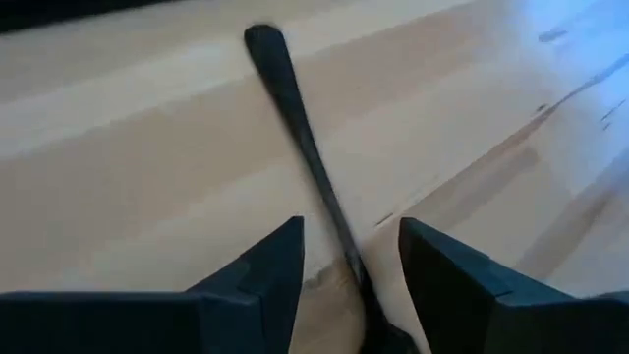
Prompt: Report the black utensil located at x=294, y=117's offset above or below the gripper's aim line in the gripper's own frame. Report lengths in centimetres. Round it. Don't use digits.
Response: up: three centimetres

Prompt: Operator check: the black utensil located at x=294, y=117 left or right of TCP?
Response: left

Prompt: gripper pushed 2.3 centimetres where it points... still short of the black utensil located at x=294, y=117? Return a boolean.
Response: true

